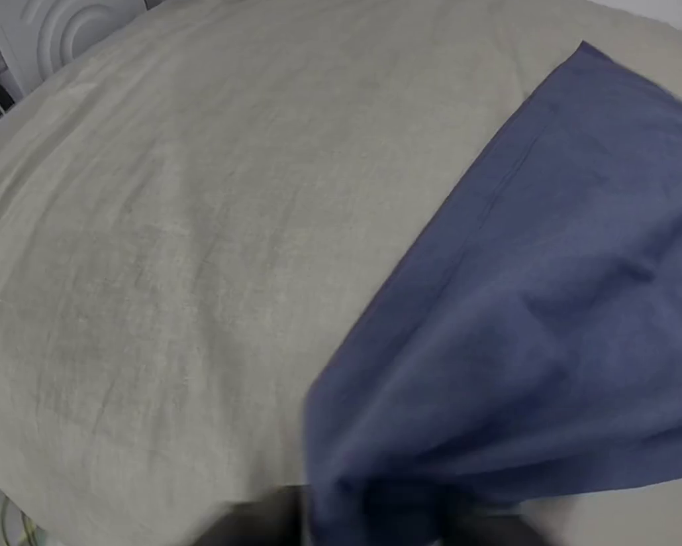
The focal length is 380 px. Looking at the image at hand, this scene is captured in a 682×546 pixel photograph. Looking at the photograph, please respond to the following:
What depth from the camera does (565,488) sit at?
12.2 centimetres

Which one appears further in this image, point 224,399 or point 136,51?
point 136,51

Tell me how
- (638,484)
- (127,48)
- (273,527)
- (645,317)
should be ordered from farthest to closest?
1. (127,48)
2. (645,317)
3. (638,484)
4. (273,527)

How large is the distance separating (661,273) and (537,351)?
110 millimetres

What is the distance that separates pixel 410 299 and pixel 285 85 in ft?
0.74

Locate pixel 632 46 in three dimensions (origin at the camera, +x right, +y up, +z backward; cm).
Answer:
(41.3, 35.8, -37.9)

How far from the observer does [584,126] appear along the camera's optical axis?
24.5cm

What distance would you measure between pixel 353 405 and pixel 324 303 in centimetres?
4.4

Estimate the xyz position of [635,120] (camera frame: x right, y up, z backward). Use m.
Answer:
(0.254, 0.147, -0.249)

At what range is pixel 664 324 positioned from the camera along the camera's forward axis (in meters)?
0.15

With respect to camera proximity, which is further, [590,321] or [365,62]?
[365,62]

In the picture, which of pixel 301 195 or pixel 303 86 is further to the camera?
pixel 303 86

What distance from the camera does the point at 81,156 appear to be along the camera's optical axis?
11.26 inches

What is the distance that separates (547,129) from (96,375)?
11.86 inches

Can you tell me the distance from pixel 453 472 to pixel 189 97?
0.35 metres

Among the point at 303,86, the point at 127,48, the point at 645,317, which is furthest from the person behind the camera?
the point at 127,48

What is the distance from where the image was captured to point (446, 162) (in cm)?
20.4

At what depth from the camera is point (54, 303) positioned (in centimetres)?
18.1

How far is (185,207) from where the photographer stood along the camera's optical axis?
0.684ft

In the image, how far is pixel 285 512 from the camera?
0.10 metres

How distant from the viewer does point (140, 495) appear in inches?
4.55

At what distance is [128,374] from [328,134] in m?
0.18

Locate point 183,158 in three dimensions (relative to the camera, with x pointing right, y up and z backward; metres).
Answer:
(-0.110, 0.081, -0.243)
